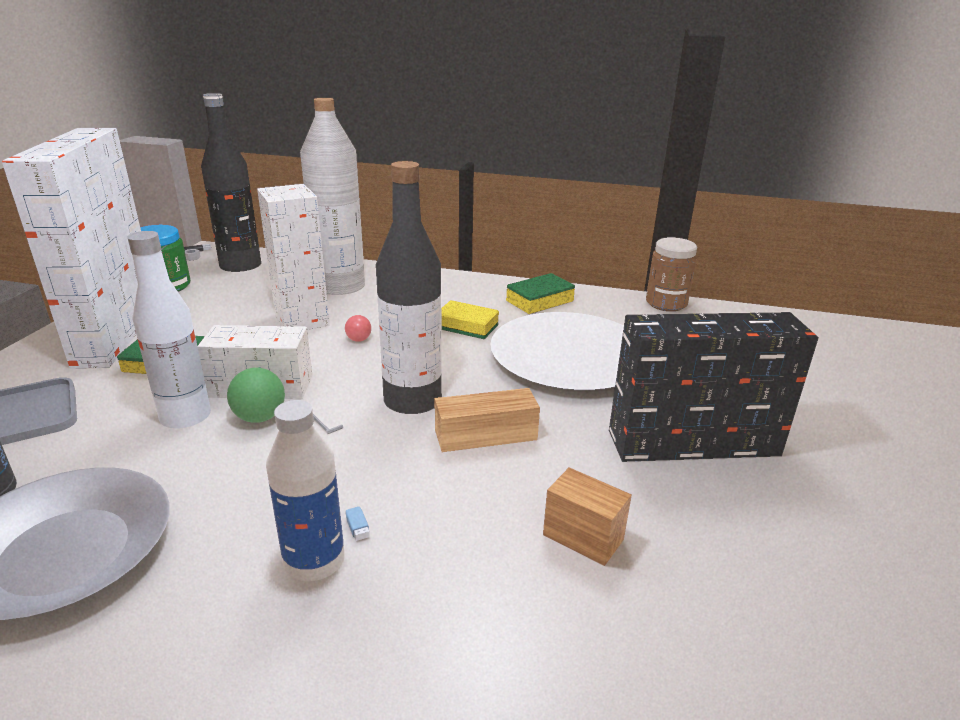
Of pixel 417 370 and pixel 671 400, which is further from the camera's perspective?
pixel 417 370

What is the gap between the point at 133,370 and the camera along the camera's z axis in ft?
2.960

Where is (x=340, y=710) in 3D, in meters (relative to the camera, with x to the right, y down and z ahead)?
(-0.104, 0.262, 0.496)

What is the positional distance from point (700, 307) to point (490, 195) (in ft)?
12.875

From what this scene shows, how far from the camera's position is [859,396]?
0.897m

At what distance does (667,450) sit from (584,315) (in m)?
0.346

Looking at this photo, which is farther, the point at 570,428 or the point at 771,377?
the point at 570,428

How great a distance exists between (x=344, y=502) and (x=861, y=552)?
517mm

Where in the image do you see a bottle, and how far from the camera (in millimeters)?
(409, 302), 760 millimeters

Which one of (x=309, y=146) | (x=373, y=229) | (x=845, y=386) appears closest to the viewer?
(x=845, y=386)

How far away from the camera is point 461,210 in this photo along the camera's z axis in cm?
305.4

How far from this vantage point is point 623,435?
29.65 inches

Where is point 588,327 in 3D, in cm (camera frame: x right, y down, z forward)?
(16.9, -5.1, 103.4)

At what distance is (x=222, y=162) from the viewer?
1.132 m

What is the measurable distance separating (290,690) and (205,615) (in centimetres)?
11.2

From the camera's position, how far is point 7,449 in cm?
75.7

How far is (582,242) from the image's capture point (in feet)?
13.262

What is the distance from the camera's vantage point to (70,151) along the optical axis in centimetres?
82.5
